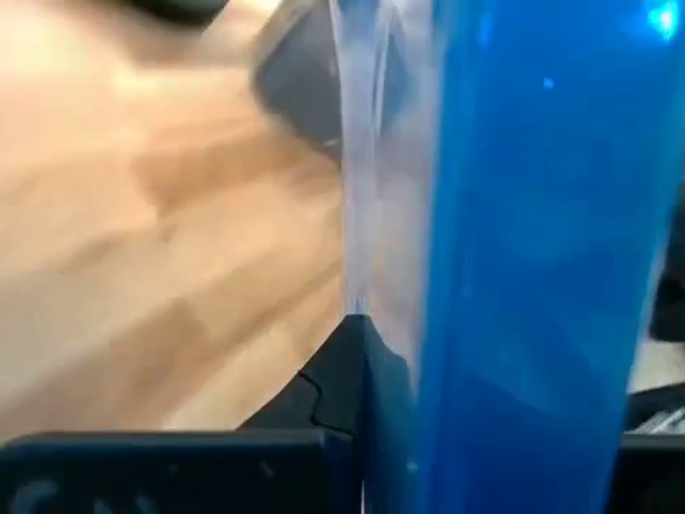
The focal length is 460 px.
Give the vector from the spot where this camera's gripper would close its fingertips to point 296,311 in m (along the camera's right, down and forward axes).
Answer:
(-0.042, 0.018, 0.209)

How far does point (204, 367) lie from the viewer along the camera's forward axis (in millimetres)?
248

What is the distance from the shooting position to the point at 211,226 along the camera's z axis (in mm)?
295

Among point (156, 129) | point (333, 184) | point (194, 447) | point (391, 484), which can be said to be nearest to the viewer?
point (194, 447)

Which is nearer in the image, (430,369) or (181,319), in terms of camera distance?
(430,369)

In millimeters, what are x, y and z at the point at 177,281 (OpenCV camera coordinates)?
(-92, 14, 258)

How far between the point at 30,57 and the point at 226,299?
0.557 ft

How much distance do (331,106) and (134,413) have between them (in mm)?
287

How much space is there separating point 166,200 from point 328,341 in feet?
0.721

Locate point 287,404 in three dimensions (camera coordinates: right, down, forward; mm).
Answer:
(-8, 20, 64)

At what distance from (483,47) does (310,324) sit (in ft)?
0.958

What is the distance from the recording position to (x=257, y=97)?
0.391 metres

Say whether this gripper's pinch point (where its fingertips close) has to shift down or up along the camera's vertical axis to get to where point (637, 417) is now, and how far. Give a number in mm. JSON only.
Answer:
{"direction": "down", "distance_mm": 176}

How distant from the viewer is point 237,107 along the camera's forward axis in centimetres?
36.5

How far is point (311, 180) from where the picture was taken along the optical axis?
40.0 centimetres

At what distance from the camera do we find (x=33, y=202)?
0.219 meters

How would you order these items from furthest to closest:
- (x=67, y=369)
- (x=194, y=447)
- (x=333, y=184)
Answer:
(x=333, y=184)
(x=67, y=369)
(x=194, y=447)

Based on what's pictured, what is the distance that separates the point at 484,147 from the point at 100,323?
8.70 inches

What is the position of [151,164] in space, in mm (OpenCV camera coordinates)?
(-116, -56, 281)

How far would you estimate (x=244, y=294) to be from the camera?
291 millimetres

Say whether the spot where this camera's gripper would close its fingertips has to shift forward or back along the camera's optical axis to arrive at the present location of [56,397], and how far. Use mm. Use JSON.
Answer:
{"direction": "forward", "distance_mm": 82}

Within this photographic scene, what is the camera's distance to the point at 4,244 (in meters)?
0.202

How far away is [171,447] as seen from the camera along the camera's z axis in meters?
0.034

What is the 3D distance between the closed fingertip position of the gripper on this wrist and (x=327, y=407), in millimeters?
48

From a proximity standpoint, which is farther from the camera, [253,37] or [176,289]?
[253,37]

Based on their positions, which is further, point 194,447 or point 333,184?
point 333,184

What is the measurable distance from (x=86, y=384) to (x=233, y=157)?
190 millimetres
